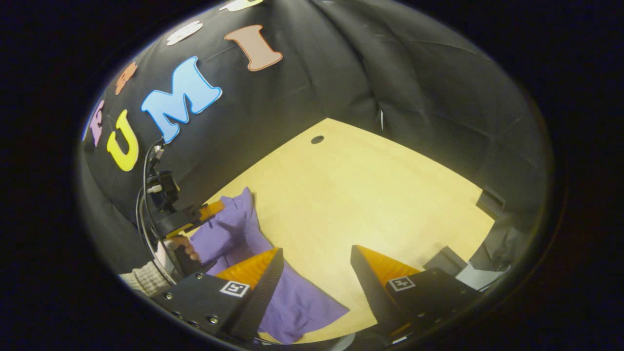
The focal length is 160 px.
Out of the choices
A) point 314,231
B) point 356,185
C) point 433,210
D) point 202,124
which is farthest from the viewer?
point 202,124

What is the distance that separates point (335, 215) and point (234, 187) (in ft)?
1.623

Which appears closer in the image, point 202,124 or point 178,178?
point 202,124

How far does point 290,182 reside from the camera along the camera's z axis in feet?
1.586

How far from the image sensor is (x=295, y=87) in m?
0.565

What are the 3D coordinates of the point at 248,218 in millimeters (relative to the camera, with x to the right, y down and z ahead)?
(-188, 130, 416)

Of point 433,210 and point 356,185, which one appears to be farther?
point 356,185

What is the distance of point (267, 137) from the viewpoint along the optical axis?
65.8 centimetres

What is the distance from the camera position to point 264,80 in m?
0.494

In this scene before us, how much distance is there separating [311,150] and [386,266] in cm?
51.1

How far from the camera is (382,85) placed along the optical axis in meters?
0.466

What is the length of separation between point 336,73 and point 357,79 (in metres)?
0.095

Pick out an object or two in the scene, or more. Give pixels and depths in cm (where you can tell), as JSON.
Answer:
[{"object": "shirt", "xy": [292, 302]}, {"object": "table", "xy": [370, 195], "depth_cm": 32.1}]

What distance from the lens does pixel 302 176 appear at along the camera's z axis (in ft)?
1.562

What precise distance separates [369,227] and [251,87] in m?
0.663

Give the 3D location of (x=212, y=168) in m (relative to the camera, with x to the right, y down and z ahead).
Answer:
(-0.468, -0.055, 0.621)

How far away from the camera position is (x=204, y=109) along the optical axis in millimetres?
450

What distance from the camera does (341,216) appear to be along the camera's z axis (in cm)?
31.7
